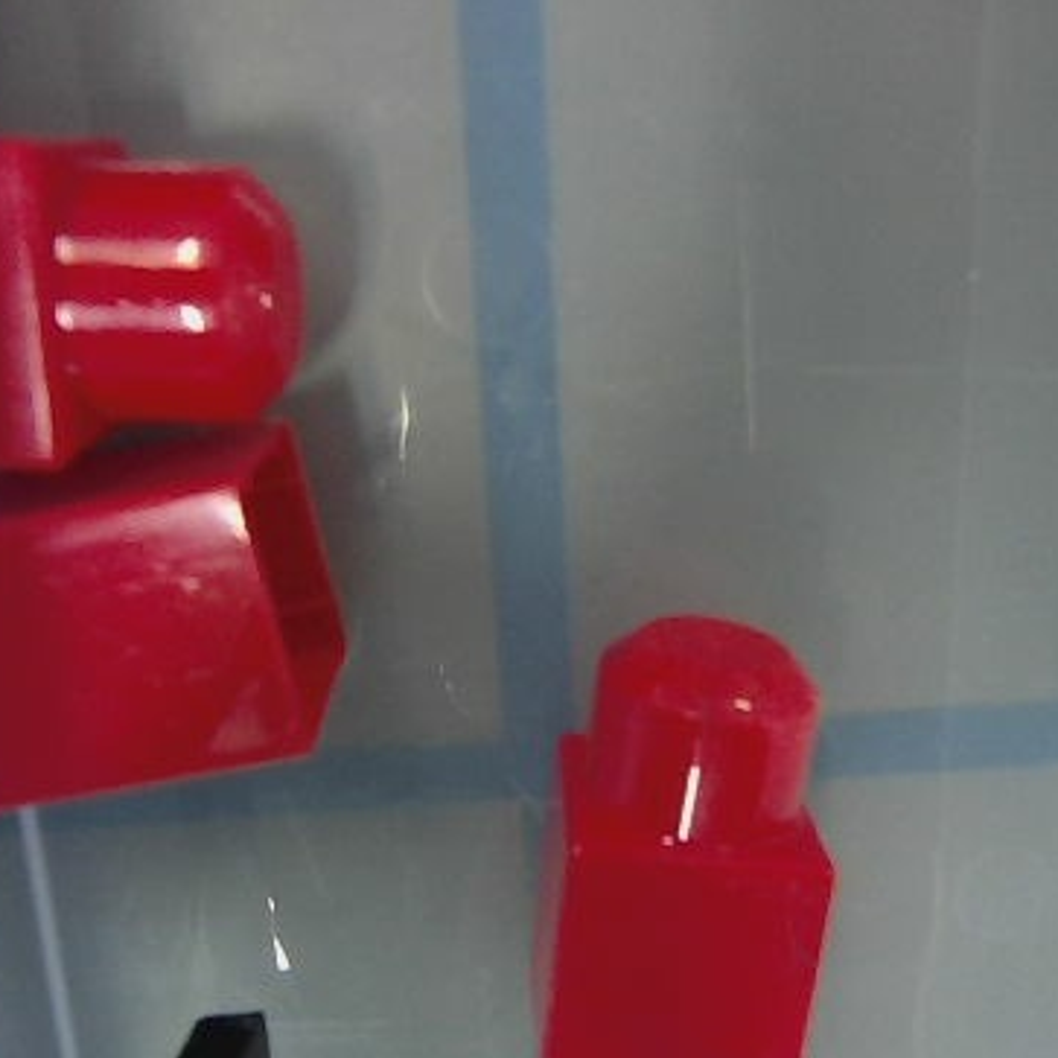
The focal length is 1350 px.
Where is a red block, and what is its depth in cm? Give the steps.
Position in the image: (683, 925)
Edge pixels: (561, 868), (835, 886)
Apparent span = √((835 - 561)² + (886 - 868)²) = 275 px
True span ≈ 3.0 cm
Distance from the camera = focal length · true span / apparent span = 1350 · 3.0 / 275 = 14.7 cm
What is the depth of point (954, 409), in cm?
17.4
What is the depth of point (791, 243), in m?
0.166
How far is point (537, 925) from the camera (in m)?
0.186
